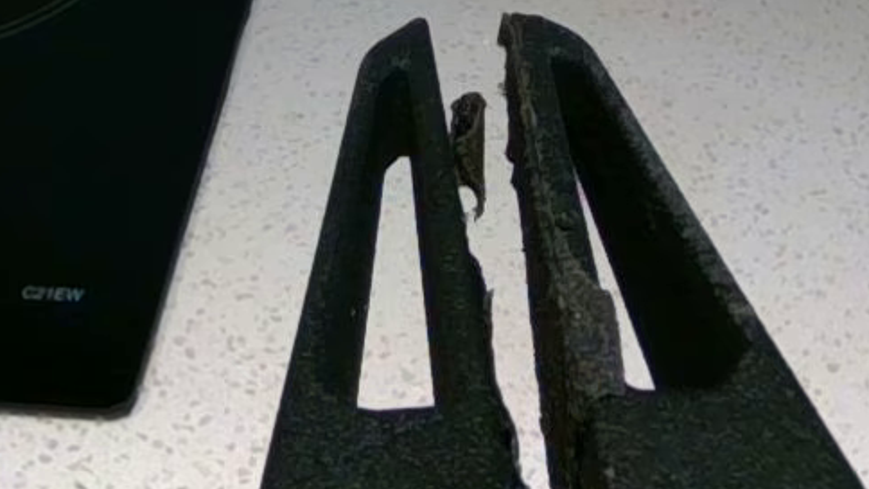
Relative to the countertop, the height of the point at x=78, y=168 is 0 cm.
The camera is 32 cm above the countertop.
